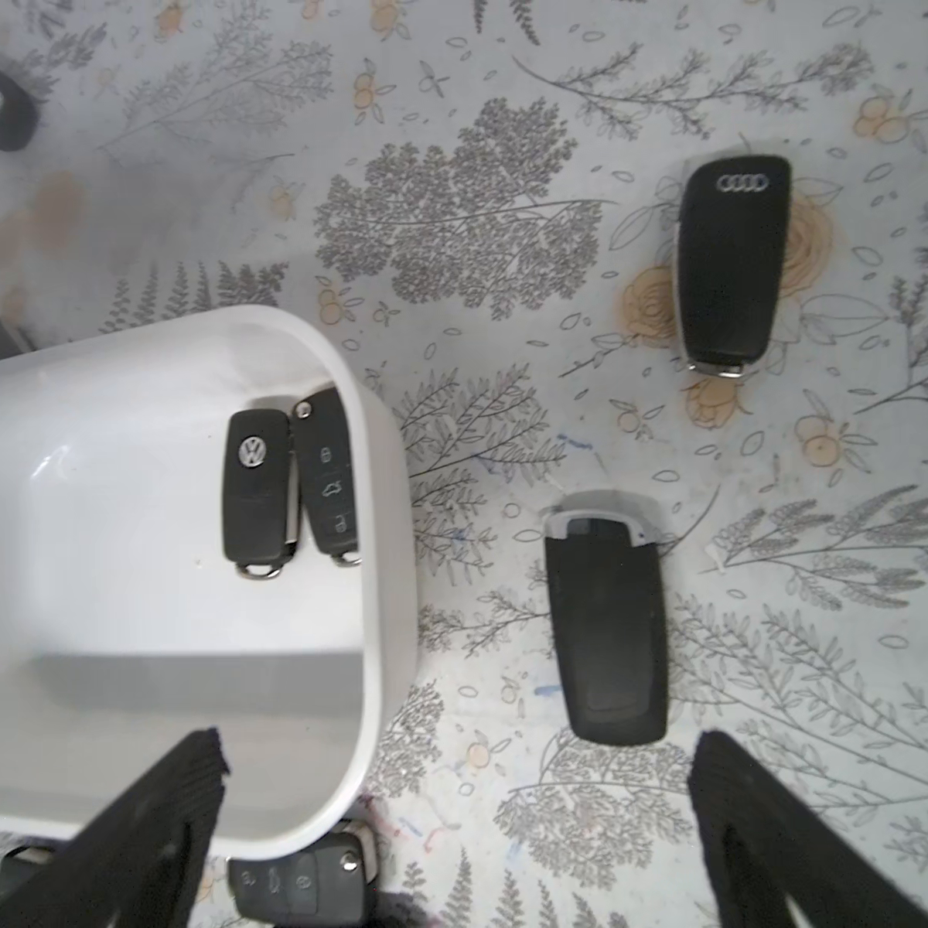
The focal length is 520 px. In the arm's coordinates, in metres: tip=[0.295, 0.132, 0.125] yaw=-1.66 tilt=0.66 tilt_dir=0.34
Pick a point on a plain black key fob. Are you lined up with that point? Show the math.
Plain black key fob: pixel (605, 618)
Spot straight below the gripper: (545, 643)
Error right in the image ≈ 0.023 m
Error up in the image ≈ 0.012 m
Image right, in the arm's axes = (cos(yaw), sin(yaw)) = (cos(-1.66), sin(-1.66)) = (-0.089, -0.996)
Image up, in the arm's axes = (-sin(yaw), cos(yaw)) = (0.996, -0.089)
Move = error right * image right + error up * image up = 0.023 * (-0.089, -0.996) + 0.012 * (0.996, -0.089) = (0.010, -0.024) m
Target = tip + move = (0.295, 0.132) + (0.010, -0.024) = (0.305, 0.108) m
Distance to move = sqrt(0.010^2 + (-0.024)^2) = 0.026 m
Lined up (within 0.02 m)? 0.026 >= 0.02, so no
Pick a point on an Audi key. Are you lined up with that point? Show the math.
Audi key: pixel (730, 264)
Spot straight below the gripper: (545, 643)
Error right in the image ≈ 0.066 m
Error up in the image ≈ 0.124 m
Image right, in the arm's axes = (cos(yaw), sin(yaw)) = (cos(-1.66), sin(-1.66)) = (-0.089, -0.996)
Image up, in the arm's axes = (-sin(yaw), cos(yaw)) = (0.996, -0.089)
Move = error right * image right + error up * image up = 0.066 * (-0.089, -0.996) + 0.124 * (0.996, -0.089) = (0.118, -0.077) m
Target = tip + move = (0.295, 0.132) + (0.118, -0.077) = (0.413, 0.055) m
Distance to move = sqrt(0.118^2 + (-0.077)^2) = 0.141 m
Lined up (within 0.02 m)? 0.141 >= 0.02, so no
